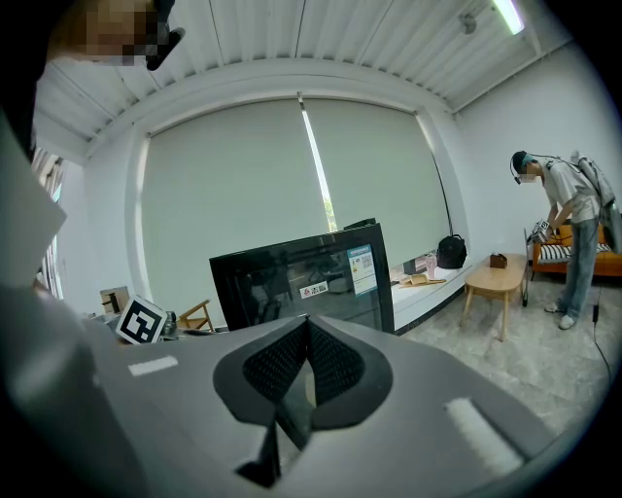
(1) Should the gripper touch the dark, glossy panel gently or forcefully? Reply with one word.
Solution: Gently
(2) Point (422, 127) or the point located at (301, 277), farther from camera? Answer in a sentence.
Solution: The farther one is point (422, 127).
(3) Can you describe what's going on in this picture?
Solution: A gripper is pointed at a dark, glossy panel with stickers on it, in a bright room with large covered windows. On the right, a person in a cap looks down while standing near an orange seat and a small wooden table. There is also a black-and-white square marker on the left.
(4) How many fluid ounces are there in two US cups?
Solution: Two US cups hold 16 US fluid ounces.
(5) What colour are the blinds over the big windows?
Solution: Pale grey-green
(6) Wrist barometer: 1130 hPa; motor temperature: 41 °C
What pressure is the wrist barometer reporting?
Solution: The wrist barometer is reporting 1130 hPa.
